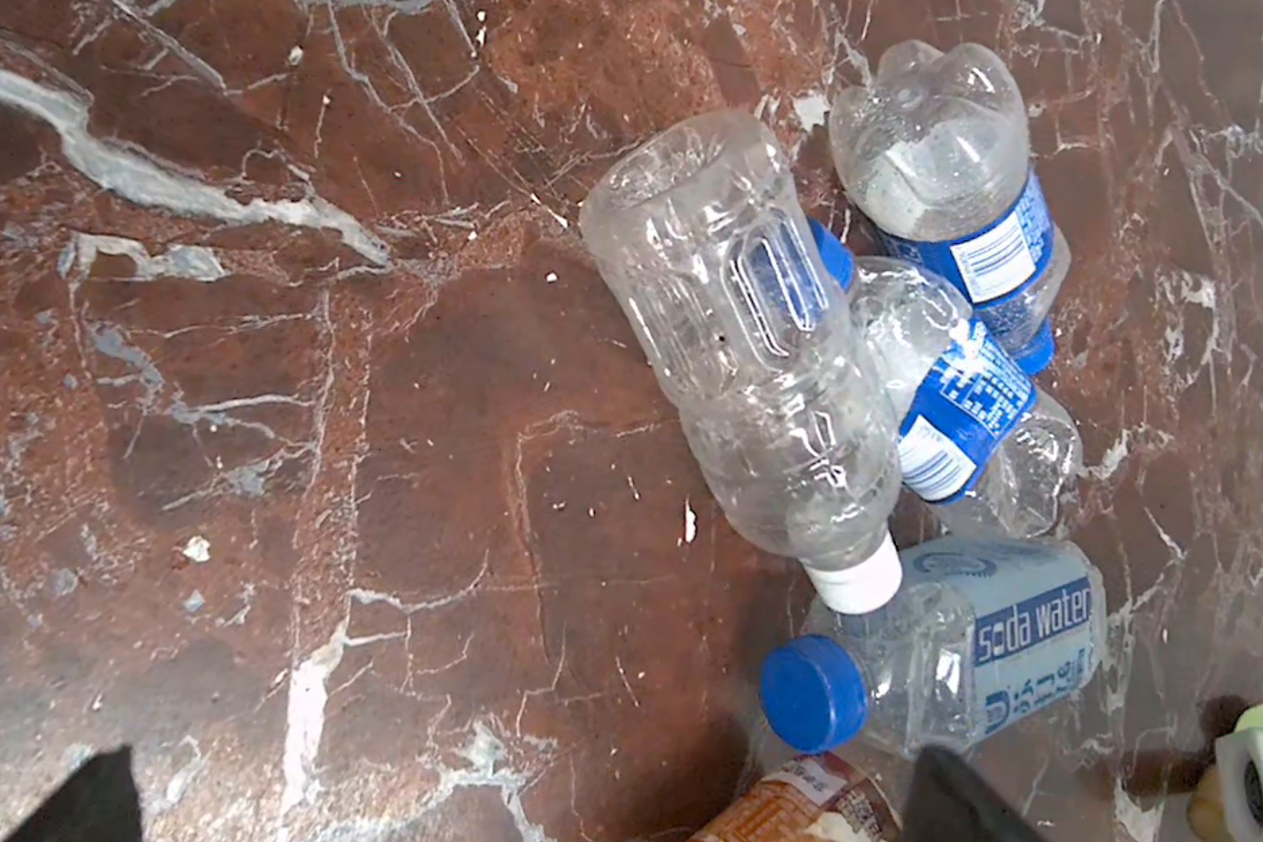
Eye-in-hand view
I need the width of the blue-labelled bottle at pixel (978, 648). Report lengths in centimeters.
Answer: roughly 5.7 centimeters
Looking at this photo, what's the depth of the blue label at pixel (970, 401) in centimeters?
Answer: roughly 33.4 centimeters
